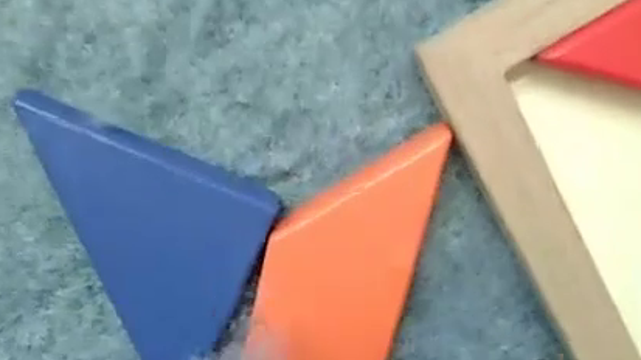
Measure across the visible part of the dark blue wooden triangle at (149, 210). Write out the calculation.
True size ≈ 2.7 cm
Edge pixels: (84, 244), (225, 172)
Apparent size = √((225 - 84)² + (244 - 172)²) = 158 px
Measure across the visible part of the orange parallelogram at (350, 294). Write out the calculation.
True size ≈ 2.5 cm
Edge pixels: (263, 271), (402, 309)
Apparent size = √((402 - 263)² + (309 - 271)²) = 144 px
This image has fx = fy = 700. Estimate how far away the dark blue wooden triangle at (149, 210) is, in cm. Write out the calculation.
Distance = focal length × true size / apparent size = 700 × 2.7 / 158 = 12.0 cm
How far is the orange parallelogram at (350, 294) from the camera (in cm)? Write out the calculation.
Distance = focal length × true size / apparent size = 700 × 2.5 / 144 = 12.2 cm
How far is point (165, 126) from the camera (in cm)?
12.1
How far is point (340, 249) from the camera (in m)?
0.12
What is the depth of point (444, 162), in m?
0.11
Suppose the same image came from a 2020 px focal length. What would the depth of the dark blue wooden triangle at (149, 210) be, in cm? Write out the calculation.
Distance = focal length × true size / apparent size = 2020 × 2.7 / 158 = 34.5 cm
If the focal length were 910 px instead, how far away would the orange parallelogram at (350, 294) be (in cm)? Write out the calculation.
Distance = focal length × true size / apparent size = 910 × 2.5 / 144 = 15.8 cm
